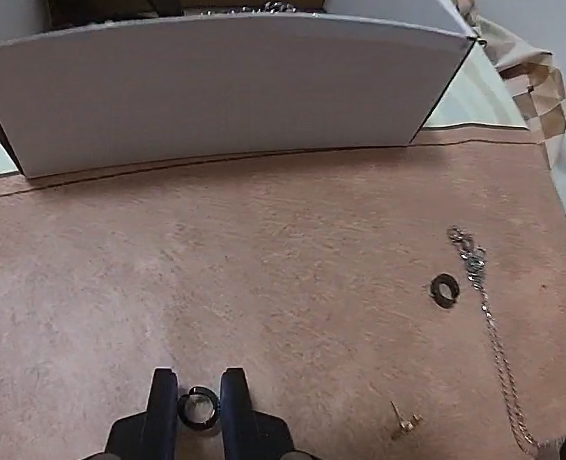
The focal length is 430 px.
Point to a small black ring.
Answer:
(196, 410)

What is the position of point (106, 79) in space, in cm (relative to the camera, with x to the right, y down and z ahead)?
(-5.4, -4.9, 12.1)

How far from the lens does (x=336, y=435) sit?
0.133 m

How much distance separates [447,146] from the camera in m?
0.213

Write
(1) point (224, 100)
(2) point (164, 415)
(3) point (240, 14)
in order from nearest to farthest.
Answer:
(2) point (164, 415)
(3) point (240, 14)
(1) point (224, 100)

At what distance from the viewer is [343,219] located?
17.4 cm

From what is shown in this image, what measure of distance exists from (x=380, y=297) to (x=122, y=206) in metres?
0.105

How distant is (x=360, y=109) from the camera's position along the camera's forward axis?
0.171 meters

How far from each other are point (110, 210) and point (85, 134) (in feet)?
0.102

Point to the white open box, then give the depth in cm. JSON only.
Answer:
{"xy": [221, 89], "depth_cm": 14.1}

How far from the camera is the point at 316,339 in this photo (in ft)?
0.484

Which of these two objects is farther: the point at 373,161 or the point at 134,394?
the point at 373,161

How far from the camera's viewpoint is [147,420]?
0.089 metres

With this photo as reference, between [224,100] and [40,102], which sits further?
[224,100]

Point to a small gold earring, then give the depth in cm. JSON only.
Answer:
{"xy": [403, 424], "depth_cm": 14.0}

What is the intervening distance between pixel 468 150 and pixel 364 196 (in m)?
0.081

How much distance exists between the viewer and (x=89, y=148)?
0.147 meters

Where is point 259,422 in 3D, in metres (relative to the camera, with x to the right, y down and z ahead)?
(-0.004, 0.045, 0.093)

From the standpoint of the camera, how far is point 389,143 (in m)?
0.199
